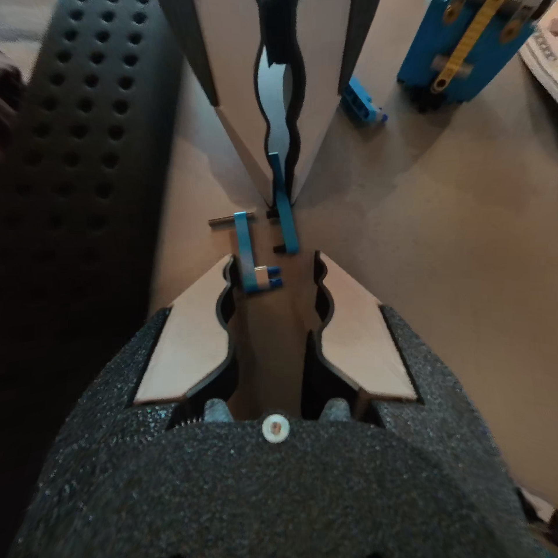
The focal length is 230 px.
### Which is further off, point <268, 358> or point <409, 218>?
Point <409, 218>

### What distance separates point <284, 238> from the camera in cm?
15.2 centimeters

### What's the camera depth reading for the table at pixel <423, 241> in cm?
16.1 centimeters

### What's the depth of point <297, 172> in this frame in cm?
14.0 centimeters

